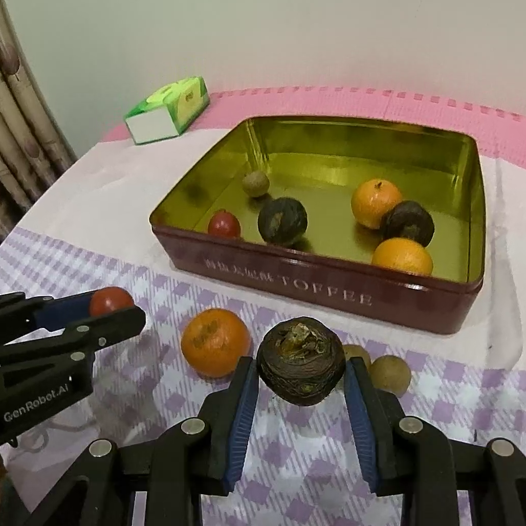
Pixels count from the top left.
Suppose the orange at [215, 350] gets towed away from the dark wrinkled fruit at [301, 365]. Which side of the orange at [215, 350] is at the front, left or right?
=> Left.
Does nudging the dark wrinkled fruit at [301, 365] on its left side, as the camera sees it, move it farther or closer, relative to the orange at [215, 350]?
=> Farther.
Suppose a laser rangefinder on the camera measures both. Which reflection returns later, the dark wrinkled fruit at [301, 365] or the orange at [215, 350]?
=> The orange.
